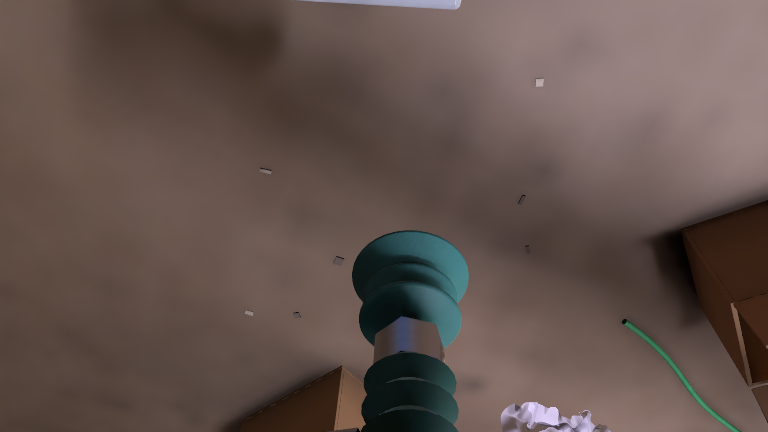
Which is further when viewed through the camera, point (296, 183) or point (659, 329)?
point (659, 329)

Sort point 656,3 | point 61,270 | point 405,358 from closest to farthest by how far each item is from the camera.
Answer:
point 405,358 < point 656,3 < point 61,270

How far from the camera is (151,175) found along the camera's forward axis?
41.4cm

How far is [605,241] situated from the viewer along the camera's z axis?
16.97 inches

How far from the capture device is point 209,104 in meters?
0.382

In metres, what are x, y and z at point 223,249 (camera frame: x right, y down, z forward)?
(-0.125, 0.026, 0.450)

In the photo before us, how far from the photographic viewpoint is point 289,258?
1.483 ft

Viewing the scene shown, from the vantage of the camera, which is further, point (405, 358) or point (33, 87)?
point (33, 87)

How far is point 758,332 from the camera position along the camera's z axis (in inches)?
12.82

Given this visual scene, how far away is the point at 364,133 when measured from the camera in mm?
389

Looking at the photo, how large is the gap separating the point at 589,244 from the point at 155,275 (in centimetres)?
34.1

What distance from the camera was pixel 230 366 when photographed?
1.722ft

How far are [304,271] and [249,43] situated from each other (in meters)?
0.183

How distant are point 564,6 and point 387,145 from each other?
139mm

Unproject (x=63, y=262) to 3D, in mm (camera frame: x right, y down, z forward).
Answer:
(-257, 37, 464)

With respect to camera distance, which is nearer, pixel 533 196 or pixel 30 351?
pixel 533 196

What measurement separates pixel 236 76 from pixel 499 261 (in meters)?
0.234

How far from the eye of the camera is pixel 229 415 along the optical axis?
0.565m

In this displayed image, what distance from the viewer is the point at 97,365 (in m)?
0.531

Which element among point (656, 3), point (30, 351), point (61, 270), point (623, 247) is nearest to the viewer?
point (656, 3)

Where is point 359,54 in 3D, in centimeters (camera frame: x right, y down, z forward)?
(-1.5, -10.0, 35.9)

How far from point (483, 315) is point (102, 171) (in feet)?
1.025

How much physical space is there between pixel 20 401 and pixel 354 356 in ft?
1.112
